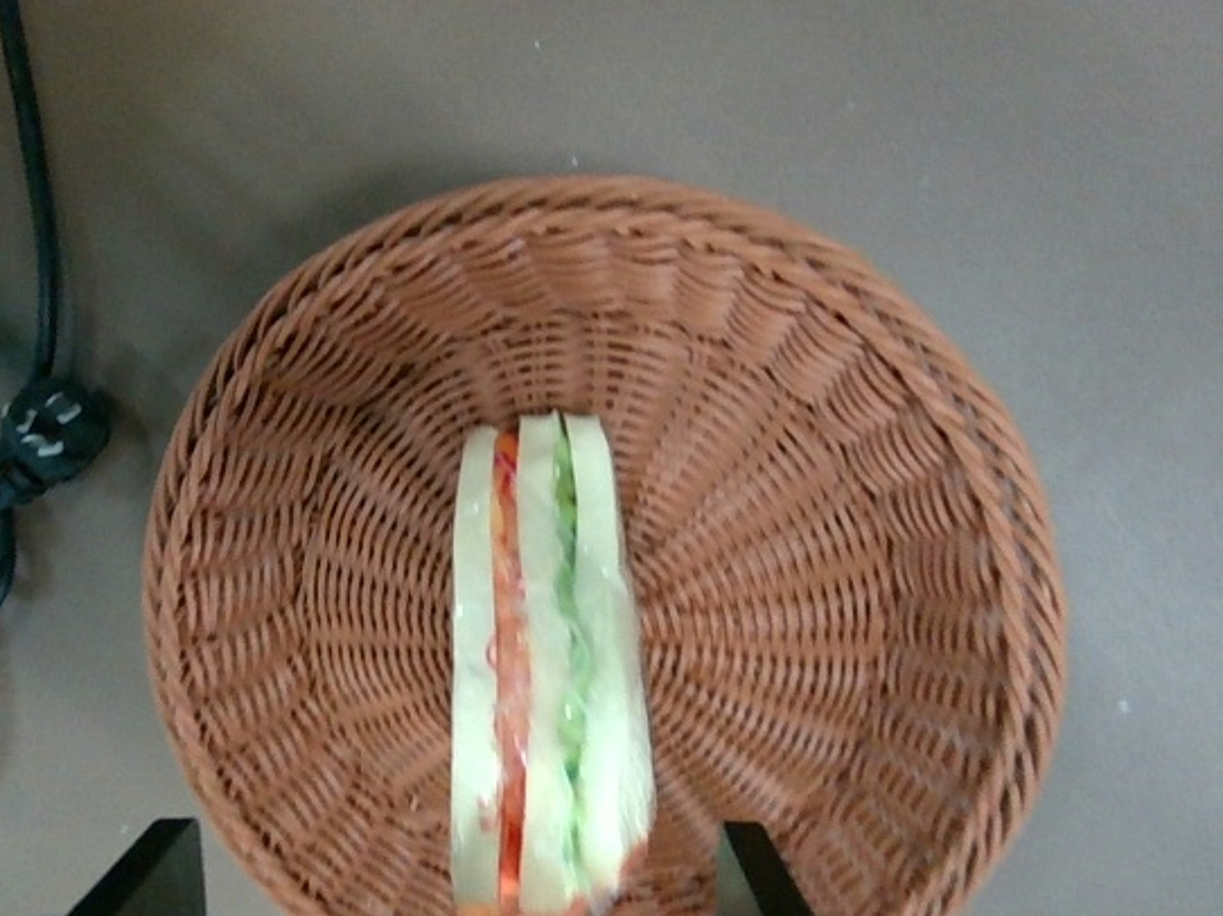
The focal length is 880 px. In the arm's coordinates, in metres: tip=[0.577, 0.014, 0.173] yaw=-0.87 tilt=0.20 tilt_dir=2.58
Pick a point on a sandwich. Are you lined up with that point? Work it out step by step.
Sandwich: at (553, 788)
Spot straight below the gripper: (538, 683)
Error right in the picture ≈ 0.008 m
Error up in the picture ≈ -0.022 m
Picture right, in the arm's axes = (cos(yaw), sin(yaw)) = (cos(-0.87), sin(-0.87)) = (0.645, -0.764)
Picture up, in the arm's axes = (-sin(yaw), cos(yaw)) = (0.764, 0.645)
Move = error right × picture right + error up × picture up = 0.008 × (0.645, -0.764) + (-0.022) × (0.764, 0.645) = (-0.012, -0.020) m
Goal = tip + move = (0.577, 0.014) + (-0.012, -0.020) = (0.565, -0.006) m
Distance to move = √((-0.012)² + (-0.020)²) = 0.023 m
Lined up (within 0.02 m)? 0.023 ≥ 0.02, so no
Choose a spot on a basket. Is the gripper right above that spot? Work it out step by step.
Basket: at (845, 565)
Spot straight below the gripper: (538, 683)
Error right in the picture ≈ 0.091 m
Error up in the picture ≈ 0.016 m
Picture right, in the arm's axes = (cos(yaw), sin(yaw)) = (cos(-0.87), sin(-0.87)) = (0.645, -0.764)
Picture up, in the arm's axes = (-sin(yaw), cos(yaw)) = (0.764, 0.645)
Move = error right × picture right + error up × picture up = 0.091 × (0.645, -0.764) + 0.016 × (0.764, 0.645) = (0.071, -0.059) m
Goal = tip + move = (0.577, 0.014) + (0.071, -0.059) = (0.648, -0.045) m
Distance to move = √(0.071² + (-0.059)²) = 0.092 m
Lined up (within 0.02 m)? 0.092 ≥ 0.02, so no
